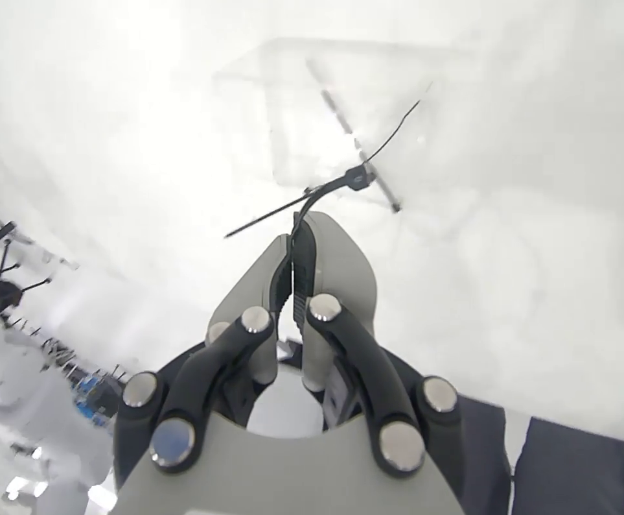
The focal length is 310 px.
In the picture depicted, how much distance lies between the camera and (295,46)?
0.134 meters

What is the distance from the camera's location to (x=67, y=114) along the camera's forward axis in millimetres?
214

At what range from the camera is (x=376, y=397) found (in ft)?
0.229

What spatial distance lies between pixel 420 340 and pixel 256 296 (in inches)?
8.88

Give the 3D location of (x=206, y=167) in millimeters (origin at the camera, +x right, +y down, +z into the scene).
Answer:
(-74, -63, 209)

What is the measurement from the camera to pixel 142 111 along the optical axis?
0.620ft

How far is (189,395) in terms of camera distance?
66mm

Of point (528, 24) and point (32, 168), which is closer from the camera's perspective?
point (528, 24)

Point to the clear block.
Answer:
(287, 119)

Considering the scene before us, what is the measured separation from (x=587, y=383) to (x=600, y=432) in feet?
0.338

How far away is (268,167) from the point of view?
0.192 metres

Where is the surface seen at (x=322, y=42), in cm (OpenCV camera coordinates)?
(0.5, -9.4, 13.0)

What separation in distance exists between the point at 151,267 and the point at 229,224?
0.177m

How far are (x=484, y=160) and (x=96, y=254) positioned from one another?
1.484 ft

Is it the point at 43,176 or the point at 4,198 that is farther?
the point at 4,198

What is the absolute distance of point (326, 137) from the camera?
16.5cm

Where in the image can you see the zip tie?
(331,187)

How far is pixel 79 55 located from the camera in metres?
0.170

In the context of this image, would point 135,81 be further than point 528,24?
Yes
